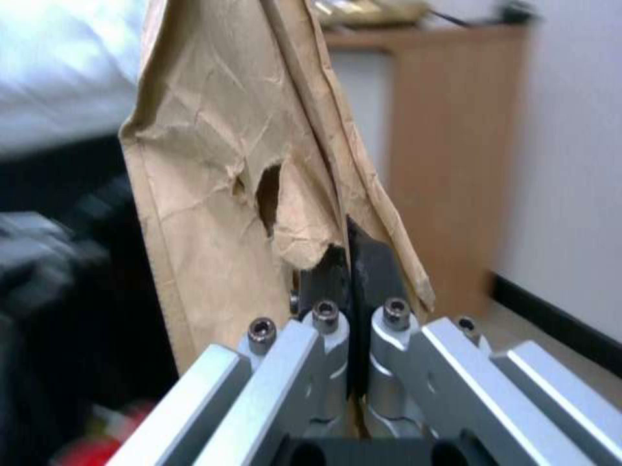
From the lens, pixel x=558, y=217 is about 59.7 cm away.
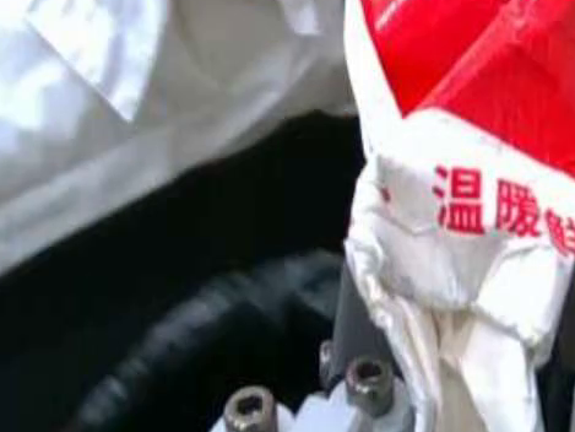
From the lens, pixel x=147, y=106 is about 54.7 cm away.
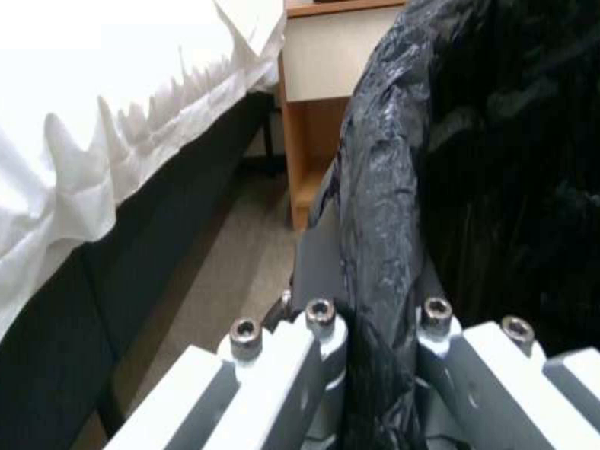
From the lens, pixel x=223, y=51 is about 62.3 cm away.
